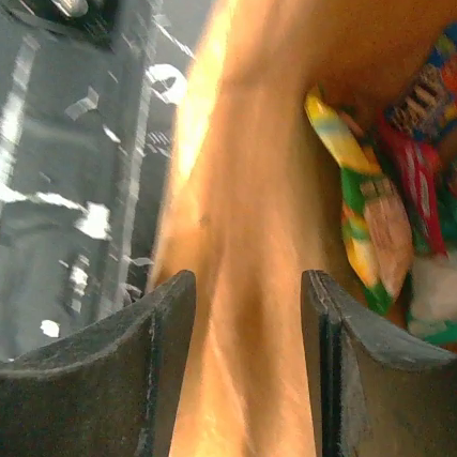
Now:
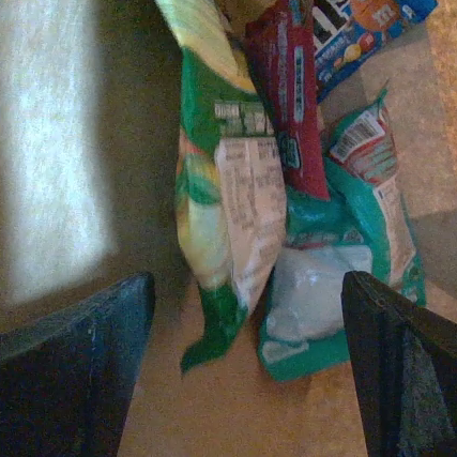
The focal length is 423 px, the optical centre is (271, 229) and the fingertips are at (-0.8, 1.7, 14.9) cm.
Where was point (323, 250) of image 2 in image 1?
[444, 257]
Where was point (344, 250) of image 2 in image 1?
out of view
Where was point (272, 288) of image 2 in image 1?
[411, 286]
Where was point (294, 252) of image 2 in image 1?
[423, 260]
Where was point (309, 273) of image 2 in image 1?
[435, 273]
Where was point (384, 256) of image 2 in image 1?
out of view
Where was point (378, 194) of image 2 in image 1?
out of view
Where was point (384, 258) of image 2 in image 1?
out of view
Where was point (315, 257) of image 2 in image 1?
[438, 262]
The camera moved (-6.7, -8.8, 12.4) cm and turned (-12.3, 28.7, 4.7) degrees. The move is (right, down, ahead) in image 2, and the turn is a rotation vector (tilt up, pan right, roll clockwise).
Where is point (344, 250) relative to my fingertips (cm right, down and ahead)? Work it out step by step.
Same point in image 1: out of view, so can't triangulate
Depth by eye ≈ 24.0 cm
Right of the camera = (x - centre x) × depth / focal length = (344 - 271) × 24.0 / 423 = 4.1 cm
Down from the camera = (y - centre y) × depth / focal length = (250 - 229) × 24.0 / 423 = 1.2 cm
Offset = (right, down, depth) - fingertips = (4.1, 1.2, 24.0) - (-0.8, 1.7, 14.9) = (4.9, -0.5, 9.1) cm
Between the fingers? no
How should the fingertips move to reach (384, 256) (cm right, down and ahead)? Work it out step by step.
Same point in image 1: out of view, so can't triangulate
Depth by eye ≈ 24.3 cm
Right of the camera = (x - centre x) × depth / focal length = (384 - 271) × 24.3 / 423 = 6.5 cm
Down from the camera = (y - centre y) × depth / focal length = (256 - 229) × 24.3 / 423 = 1.6 cm
Offset = (right, down, depth) - fingertips = (6.5, 1.6, 24.3) - (-0.8, 1.7, 14.9) = (7.3, -0.1, 9.4) cm
Between the fingers? no
